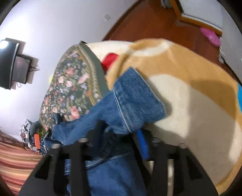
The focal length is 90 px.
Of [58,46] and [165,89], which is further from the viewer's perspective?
[58,46]

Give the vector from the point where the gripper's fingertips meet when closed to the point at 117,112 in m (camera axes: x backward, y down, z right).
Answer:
(0.023, -0.022, -0.002)

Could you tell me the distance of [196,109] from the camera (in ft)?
0.263

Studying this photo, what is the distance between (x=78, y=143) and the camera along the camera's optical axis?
0.232 feet

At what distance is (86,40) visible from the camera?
1.143 m

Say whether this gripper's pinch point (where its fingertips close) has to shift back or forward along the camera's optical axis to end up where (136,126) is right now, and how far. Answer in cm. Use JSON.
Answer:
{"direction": "back", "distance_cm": 3.4}

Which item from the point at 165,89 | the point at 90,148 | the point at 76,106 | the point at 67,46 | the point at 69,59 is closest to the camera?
the point at 90,148

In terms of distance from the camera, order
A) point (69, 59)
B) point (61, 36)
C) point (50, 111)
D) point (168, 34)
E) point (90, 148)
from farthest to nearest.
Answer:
point (61, 36), point (168, 34), point (50, 111), point (69, 59), point (90, 148)

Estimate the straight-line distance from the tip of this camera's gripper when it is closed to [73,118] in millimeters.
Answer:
214

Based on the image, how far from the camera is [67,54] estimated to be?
21.21 inches

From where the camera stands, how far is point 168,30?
24.97 inches

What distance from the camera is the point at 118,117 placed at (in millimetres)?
104

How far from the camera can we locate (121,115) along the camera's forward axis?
0.334 feet

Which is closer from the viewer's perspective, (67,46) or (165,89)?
(165,89)

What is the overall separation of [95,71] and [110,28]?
1405 mm

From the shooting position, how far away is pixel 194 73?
0.096m

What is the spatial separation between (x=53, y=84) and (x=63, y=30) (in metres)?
0.906

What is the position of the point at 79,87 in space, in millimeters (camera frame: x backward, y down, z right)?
(-315, -46, -140)

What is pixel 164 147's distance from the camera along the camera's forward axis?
65mm

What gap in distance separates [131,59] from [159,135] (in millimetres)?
146

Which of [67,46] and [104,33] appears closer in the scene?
[67,46]

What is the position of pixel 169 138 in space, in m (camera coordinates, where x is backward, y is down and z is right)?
(-0.092, 0.047, 0.063)

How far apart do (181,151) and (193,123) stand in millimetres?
43

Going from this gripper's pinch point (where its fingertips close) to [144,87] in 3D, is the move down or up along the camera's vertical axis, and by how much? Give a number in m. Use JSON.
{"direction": "up", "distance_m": 0.050}

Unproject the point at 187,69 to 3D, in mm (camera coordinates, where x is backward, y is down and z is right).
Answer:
(-103, -44, 102)

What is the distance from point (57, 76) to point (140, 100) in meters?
0.558

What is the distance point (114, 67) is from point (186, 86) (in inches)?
5.91
